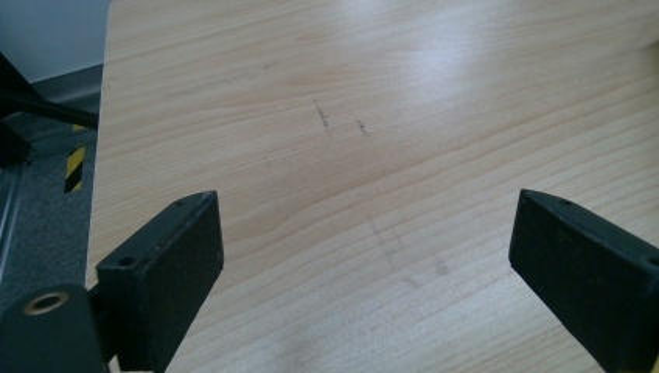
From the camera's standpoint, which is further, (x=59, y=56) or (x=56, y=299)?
(x=59, y=56)

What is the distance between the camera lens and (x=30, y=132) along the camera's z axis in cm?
118.4

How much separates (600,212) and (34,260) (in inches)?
46.49

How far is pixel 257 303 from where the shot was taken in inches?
6.13

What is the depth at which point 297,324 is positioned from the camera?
0.149m

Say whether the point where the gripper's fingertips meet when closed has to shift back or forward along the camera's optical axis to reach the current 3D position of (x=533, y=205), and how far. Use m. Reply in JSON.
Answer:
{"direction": "back", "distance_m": 0.026}

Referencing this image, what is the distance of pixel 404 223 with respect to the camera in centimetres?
17.3

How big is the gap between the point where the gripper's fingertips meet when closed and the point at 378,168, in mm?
86

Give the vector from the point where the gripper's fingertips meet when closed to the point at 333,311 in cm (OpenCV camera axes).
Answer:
(-0.8, 4.8, 3.7)

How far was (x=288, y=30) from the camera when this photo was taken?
0.294 metres

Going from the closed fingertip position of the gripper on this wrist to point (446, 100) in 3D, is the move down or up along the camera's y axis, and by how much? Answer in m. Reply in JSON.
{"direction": "up", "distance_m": 0.065}

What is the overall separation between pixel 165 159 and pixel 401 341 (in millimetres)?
176

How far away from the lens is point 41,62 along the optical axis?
110.8cm

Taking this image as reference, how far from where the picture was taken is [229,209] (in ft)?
0.620

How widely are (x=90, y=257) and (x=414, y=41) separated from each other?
0.263 m

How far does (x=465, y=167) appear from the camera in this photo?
0.190 metres

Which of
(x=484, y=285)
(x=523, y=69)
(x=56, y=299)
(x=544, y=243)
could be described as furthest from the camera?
(x=523, y=69)

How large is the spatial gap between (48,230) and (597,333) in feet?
3.982

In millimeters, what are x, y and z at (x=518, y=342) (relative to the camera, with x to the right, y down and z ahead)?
(77, 63, 136)

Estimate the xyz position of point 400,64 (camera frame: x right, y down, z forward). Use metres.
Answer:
(0.052, -0.091, 0.251)

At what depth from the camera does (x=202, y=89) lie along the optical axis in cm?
25.6

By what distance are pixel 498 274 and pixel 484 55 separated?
172mm

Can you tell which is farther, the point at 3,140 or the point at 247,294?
the point at 3,140

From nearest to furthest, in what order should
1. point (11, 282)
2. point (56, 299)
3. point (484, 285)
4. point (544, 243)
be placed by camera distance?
1. point (56, 299)
2. point (544, 243)
3. point (484, 285)
4. point (11, 282)

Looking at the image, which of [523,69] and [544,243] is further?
[523,69]

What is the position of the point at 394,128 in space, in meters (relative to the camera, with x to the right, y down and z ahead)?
(0.040, -0.037, 0.213)

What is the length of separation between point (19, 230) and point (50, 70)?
0.555 metres
